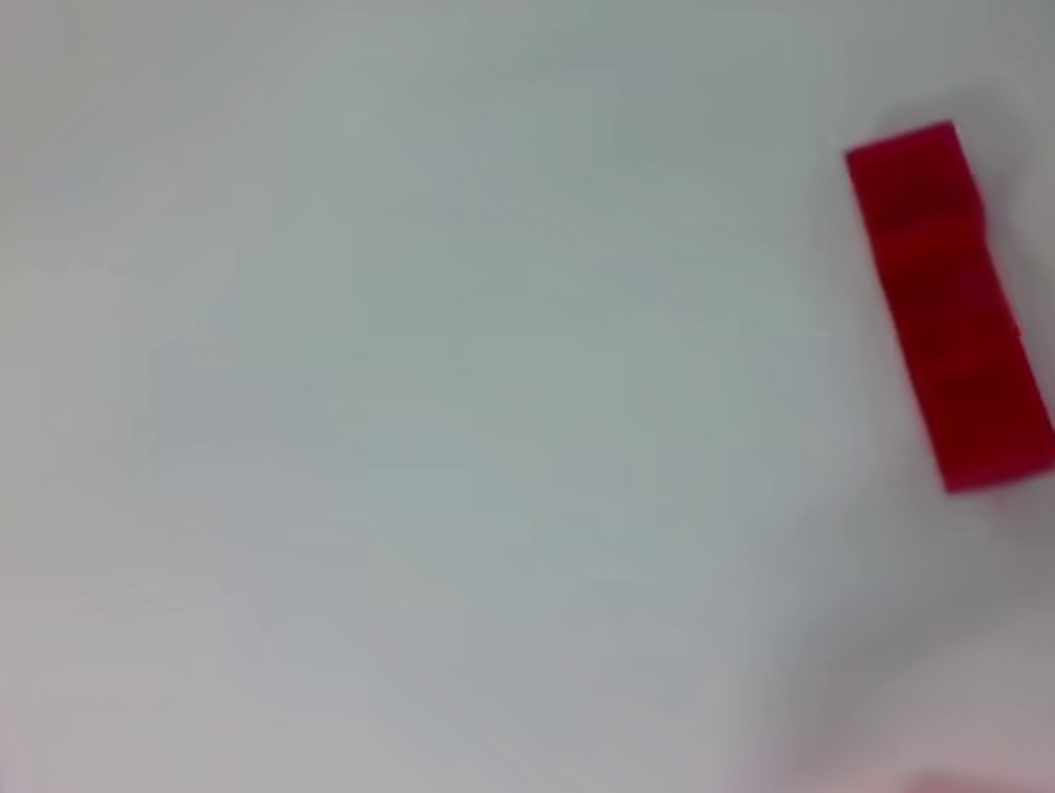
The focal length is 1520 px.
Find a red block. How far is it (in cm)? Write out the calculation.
Pixel: (988, 420)
Opposite edges: (898, 137), (1006, 482)
Size in the image = √((1006 − 898)² + (482 − 137)²) = 362 px
Real size ≈ 5.0 cm
Depth = focal length × real size ÷ size in the image = 1520 × 5.0 ÷ 362 = 21.0 cm
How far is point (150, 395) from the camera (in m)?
0.237
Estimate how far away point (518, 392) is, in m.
0.227
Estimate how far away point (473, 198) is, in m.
0.231
